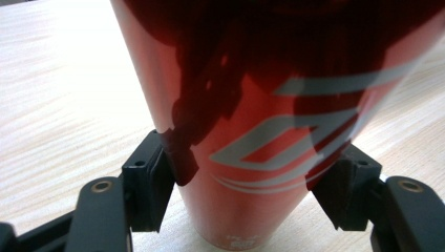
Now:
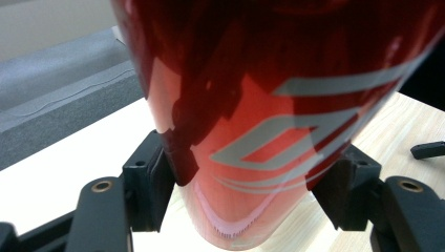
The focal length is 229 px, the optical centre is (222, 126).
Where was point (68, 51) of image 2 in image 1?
out of view
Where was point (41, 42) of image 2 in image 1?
out of view
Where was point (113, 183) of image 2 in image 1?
on the gripper
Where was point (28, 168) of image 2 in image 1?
out of view
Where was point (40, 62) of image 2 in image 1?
out of view
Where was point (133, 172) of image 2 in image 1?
on the gripper
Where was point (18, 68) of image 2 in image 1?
out of view
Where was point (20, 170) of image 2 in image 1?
out of view
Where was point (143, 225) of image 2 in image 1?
on the gripper
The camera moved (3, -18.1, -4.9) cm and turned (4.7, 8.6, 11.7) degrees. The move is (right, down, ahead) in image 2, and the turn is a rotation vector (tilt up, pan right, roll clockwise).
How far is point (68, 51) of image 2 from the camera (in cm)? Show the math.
In image 1: out of view, so can't triangulate
Depth ≈ 181.1 cm
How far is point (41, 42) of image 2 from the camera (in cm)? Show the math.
In image 1: out of view, so can't triangulate
Depth ≈ 122.3 cm
